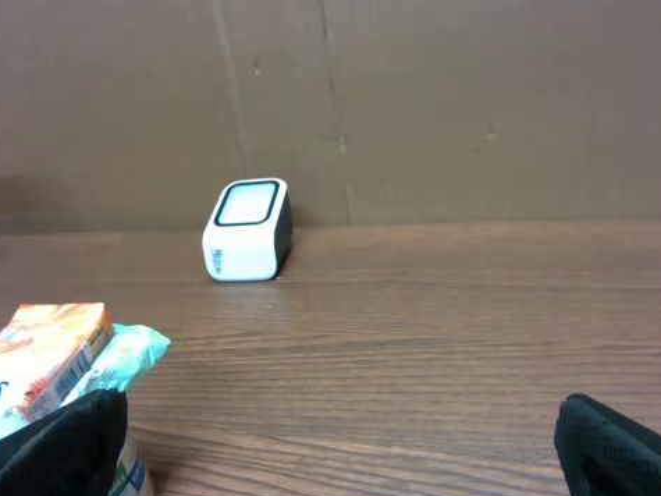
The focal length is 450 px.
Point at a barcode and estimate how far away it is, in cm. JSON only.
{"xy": [78, 368], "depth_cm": 23.4}
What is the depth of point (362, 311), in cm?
45.4
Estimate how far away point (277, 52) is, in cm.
57.5
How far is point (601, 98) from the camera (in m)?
0.514
